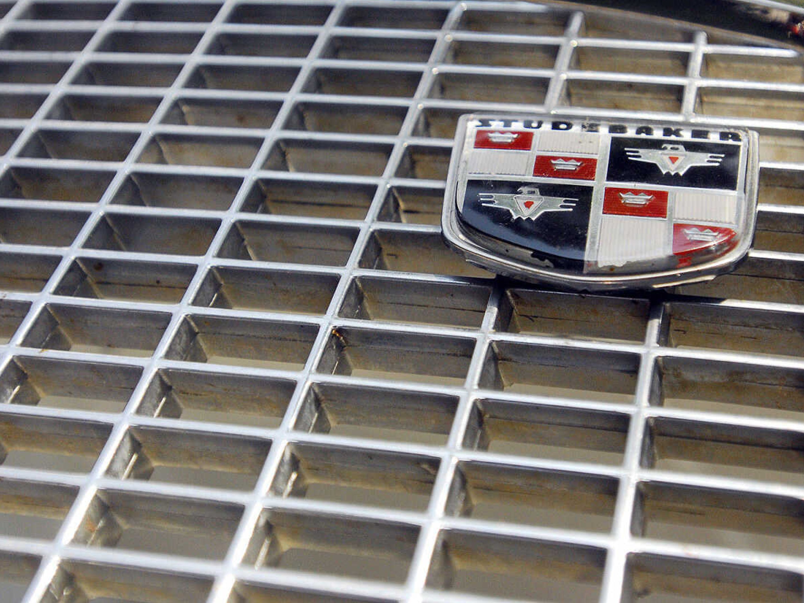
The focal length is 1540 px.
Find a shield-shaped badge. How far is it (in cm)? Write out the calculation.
Location: (600, 200)
Edges: (445, 194), (754, 205)
Apparent size = √((754 − 445)² + (205 − 194)²) = 309 px
Physical size ≈ 6.5 cm
Distance = focal length × physical size / apparent size = 1540 × 6.5 / 309 = 32.4 cm
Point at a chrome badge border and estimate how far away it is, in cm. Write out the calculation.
Location: (600, 279)
Edges: (441, 216), (754, 224)
Apparent size = √((754 − 441)² + (224 − 216)²) = 313 px
Physical size ≈ 6.4 cm
Distance = focal length × physical size / apparent size = 1540 × 6.4 / 313 = 31.5 cm
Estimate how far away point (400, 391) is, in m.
0.304
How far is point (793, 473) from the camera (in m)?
0.289
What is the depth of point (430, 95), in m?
0.378
